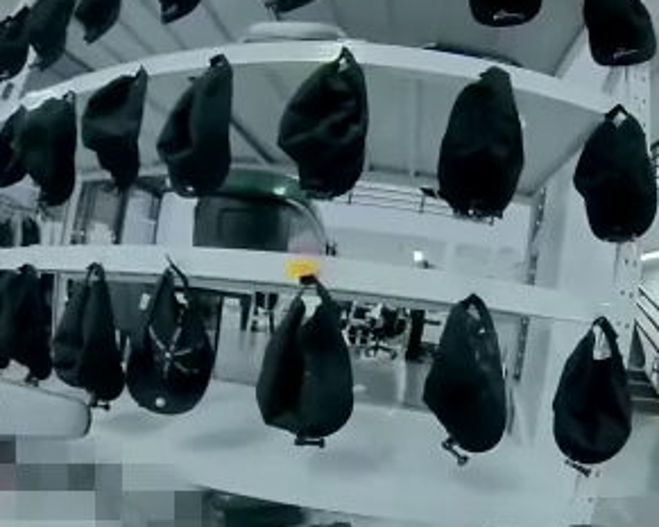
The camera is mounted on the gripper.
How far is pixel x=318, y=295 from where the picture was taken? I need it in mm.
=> 570
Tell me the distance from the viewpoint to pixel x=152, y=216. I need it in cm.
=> 626.4
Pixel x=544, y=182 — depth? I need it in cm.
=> 94.5
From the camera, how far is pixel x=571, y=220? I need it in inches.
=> 35.2
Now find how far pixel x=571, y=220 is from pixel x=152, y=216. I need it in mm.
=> 6604
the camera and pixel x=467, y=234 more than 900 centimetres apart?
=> No
